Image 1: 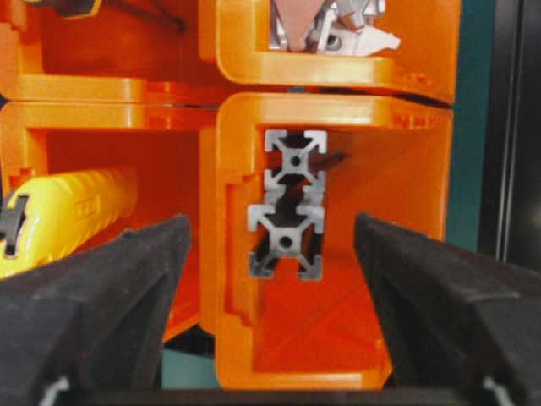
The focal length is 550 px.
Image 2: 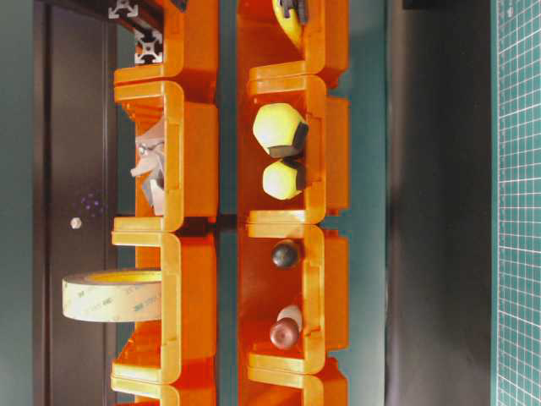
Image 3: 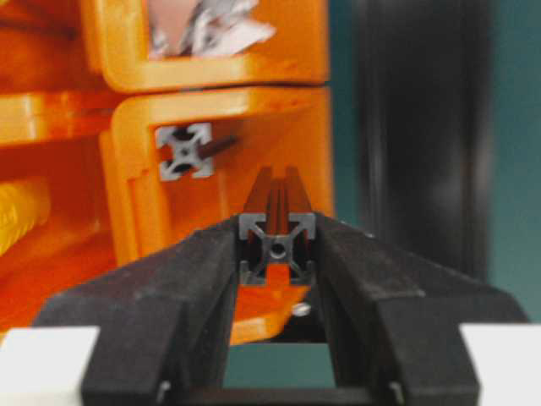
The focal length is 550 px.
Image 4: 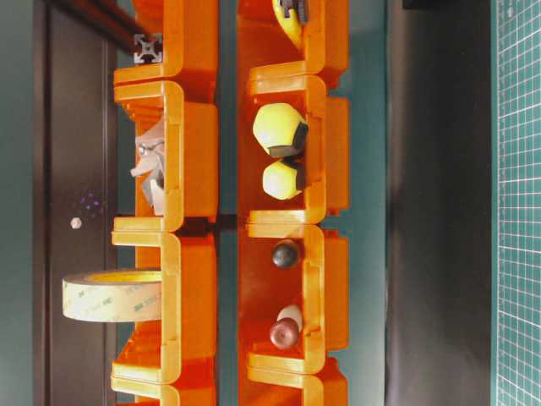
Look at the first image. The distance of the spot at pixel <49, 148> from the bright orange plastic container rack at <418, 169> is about 18.7 centimeters.
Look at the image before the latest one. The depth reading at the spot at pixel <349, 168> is 34.5 centimeters.
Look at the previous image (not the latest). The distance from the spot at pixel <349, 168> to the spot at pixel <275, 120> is 5.5 centimeters.
